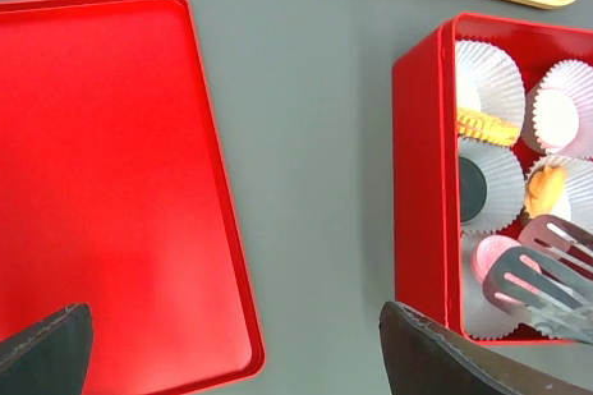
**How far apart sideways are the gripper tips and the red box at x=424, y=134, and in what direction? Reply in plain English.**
Around 4.7 inches to the right.

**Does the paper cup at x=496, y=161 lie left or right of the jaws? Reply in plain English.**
Right.

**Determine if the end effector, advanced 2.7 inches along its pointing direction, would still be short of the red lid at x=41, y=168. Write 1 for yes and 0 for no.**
1

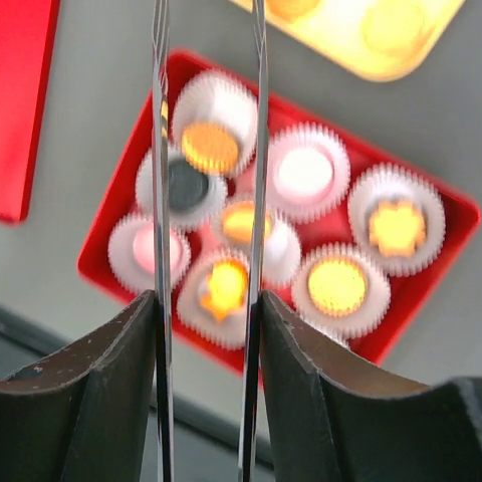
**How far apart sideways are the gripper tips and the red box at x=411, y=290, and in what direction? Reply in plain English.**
Around 6.1 inches to the right.

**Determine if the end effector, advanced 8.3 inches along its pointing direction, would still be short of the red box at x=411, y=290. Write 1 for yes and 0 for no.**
0

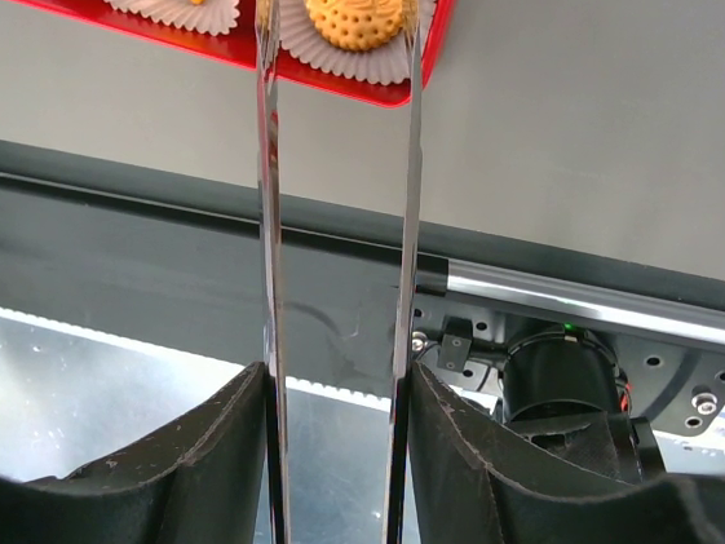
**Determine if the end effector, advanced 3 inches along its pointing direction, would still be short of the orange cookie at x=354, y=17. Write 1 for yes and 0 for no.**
1

